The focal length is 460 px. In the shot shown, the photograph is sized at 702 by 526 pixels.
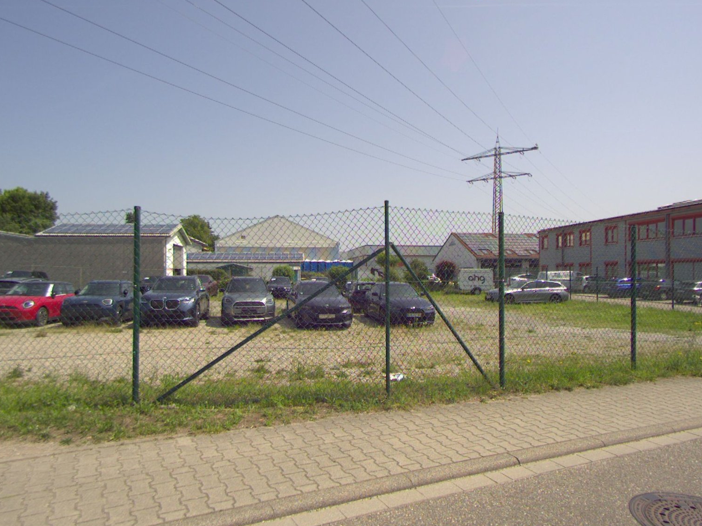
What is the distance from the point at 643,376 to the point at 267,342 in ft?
25.6

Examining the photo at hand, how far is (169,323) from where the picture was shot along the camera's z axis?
14.5m

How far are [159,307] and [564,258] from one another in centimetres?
4660

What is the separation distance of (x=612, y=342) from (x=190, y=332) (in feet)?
37.2

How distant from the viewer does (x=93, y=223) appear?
37615 mm

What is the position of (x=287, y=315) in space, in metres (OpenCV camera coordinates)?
(-2.54, 1.99, 18.05)

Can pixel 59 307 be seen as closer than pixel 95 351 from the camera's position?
No

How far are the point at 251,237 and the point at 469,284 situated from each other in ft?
149

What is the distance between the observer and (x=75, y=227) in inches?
1414

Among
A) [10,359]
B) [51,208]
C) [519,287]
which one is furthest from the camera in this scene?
[51,208]

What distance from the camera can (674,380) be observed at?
6336 mm

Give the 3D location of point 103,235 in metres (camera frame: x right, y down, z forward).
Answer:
(-19.68, -2.13, 35.35)

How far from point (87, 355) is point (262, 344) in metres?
3.80

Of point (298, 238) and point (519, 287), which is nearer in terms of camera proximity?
point (519, 287)

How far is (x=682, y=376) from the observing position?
21.6 ft

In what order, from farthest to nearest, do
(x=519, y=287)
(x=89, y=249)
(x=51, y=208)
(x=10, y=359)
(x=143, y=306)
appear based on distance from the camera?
(x=51, y=208) → (x=89, y=249) → (x=519, y=287) → (x=143, y=306) → (x=10, y=359)

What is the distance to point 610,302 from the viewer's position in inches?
972

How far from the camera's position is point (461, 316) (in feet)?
60.1

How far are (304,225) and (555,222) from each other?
1508 inches

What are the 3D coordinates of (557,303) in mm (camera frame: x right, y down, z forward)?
(10357, 1972, 23839)

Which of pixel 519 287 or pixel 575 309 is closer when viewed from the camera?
pixel 575 309

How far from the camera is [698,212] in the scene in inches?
1395

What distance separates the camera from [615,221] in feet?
143
